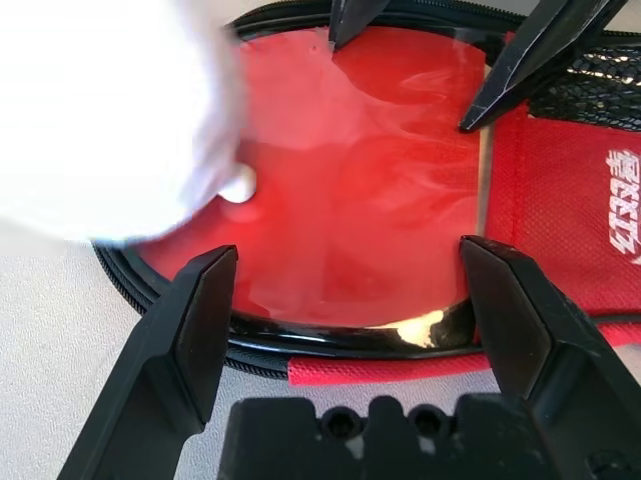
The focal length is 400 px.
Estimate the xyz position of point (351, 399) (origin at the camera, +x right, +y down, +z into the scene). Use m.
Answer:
(0.009, 0.047, 0.117)

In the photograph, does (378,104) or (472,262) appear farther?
(378,104)

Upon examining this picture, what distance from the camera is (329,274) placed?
0.430ft

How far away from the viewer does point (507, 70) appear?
0.130 meters

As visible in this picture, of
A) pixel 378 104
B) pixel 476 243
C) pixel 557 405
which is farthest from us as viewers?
pixel 378 104

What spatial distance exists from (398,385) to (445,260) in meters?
0.042

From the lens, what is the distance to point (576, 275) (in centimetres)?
11.7

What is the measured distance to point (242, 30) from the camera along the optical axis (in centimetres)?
19.8

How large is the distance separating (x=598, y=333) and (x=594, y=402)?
1.3 cm

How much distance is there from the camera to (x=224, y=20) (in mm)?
216

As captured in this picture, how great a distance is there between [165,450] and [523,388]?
0.075m

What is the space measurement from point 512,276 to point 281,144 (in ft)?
0.343

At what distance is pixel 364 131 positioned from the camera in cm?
16.0

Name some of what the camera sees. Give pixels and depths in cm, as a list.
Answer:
- ping-pong paddle (361, 170): 15.1 cm

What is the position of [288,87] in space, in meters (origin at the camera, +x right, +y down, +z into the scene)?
(-0.014, -0.069, 0.177)

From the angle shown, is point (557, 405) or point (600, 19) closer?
point (557, 405)

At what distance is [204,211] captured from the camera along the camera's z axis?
15.2cm

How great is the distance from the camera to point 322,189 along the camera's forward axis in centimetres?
14.9
